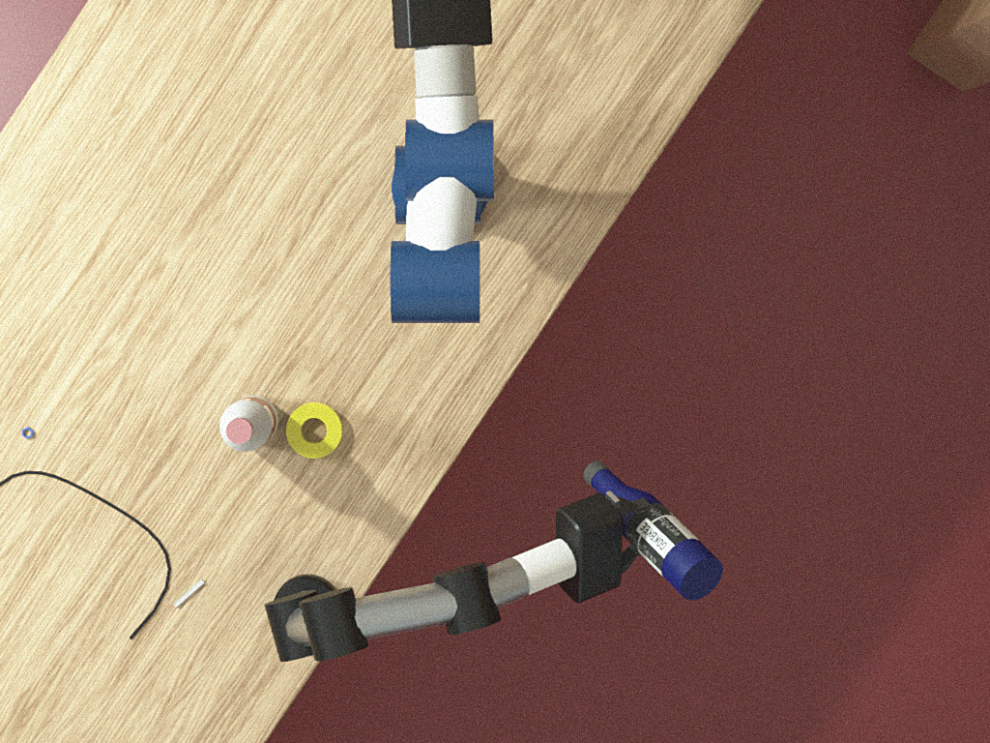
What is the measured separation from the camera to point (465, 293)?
3.552 meters

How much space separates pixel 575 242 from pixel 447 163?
0.407m

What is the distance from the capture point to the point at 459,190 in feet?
11.758

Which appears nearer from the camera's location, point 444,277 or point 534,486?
point 444,277

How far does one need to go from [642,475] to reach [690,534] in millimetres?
826

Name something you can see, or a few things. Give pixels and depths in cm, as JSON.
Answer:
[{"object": "bottle", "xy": [248, 423], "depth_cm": 372.6}]

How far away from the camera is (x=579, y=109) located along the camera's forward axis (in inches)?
155.20

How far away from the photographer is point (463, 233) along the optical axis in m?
3.582

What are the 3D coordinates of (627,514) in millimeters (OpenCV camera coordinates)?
(157, 168, 3818)

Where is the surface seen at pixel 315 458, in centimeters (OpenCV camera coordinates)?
(-21.8, 10.5, 394.0)

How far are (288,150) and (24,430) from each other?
469mm

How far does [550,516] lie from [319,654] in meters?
0.989

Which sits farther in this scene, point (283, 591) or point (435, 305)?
point (283, 591)

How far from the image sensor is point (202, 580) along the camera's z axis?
3.959m

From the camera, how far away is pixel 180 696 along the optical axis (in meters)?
3.971

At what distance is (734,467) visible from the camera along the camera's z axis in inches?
181.34

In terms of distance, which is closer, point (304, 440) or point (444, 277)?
point (444, 277)

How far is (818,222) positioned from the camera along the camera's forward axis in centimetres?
459.2
